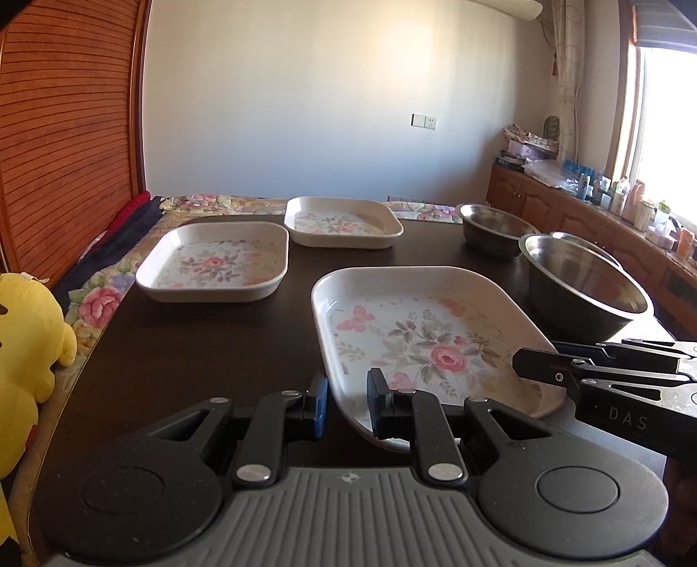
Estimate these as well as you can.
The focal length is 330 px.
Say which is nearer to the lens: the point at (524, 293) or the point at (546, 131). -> The point at (524, 293).
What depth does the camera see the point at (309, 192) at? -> 2084 mm.
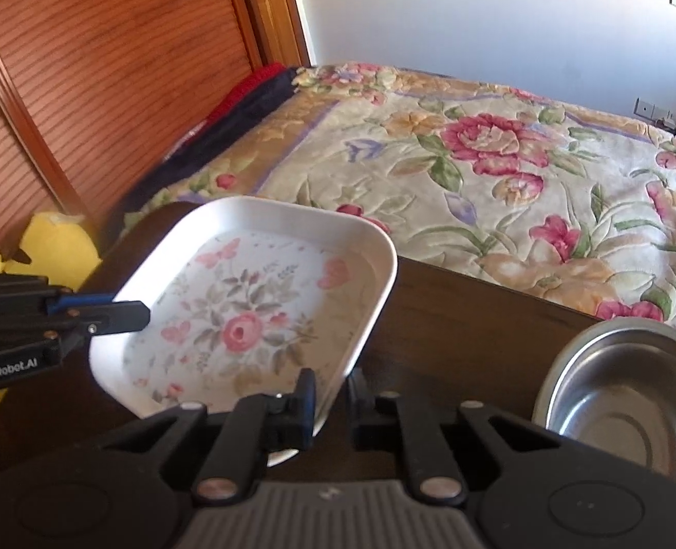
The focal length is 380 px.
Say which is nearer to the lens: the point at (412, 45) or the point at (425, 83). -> The point at (425, 83).
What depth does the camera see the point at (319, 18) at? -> 1736 mm.
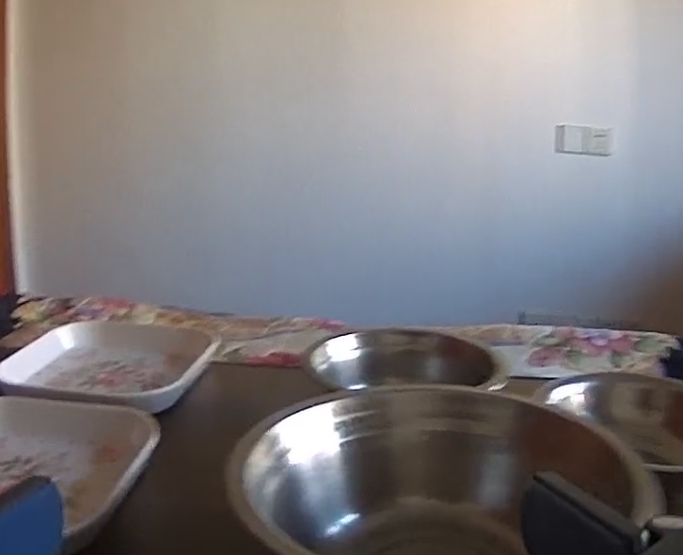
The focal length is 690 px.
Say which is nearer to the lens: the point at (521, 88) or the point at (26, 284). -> The point at (521, 88).
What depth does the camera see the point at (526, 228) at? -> 2166 mm.
